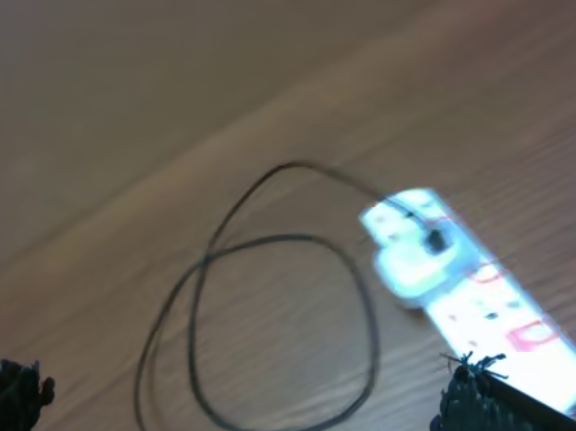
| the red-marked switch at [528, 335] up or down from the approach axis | down |
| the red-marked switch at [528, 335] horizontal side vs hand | right |
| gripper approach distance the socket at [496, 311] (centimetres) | 18 |
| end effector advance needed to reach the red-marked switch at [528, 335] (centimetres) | 16 |
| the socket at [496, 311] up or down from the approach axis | down |
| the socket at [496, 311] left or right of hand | right |
